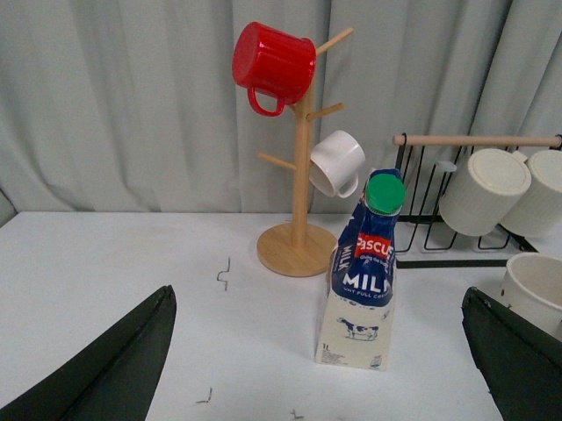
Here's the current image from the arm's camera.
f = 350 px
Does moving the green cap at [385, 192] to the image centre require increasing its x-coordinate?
no
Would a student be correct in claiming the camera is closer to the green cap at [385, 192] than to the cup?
yes
